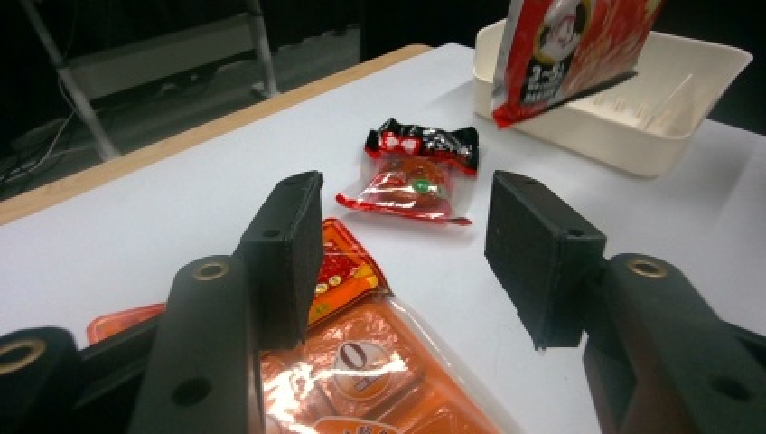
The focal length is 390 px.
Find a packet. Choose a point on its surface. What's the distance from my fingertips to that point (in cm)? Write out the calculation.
Where the fingertips would meet: pixel (400, 200), depth ~ 10.8 cm
Packet: pixel (421, 165), depth ~ 36.9 cm
Ahead = object depth - fingertip depth = 36.9 - 10.8 = 26.1 cm
Right of the fingertips ~ 3.2 cm
Down from the fingertips ~ -4.4 cm
Total distance = sqrt(ahead**2 + right**2 + down**2) = sqrt(26.1**2 + 3.2**2 + (-4.4)**2) = 26.7 cm
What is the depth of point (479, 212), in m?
0.35
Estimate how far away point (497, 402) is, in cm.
22.8
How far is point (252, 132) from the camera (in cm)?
45.3
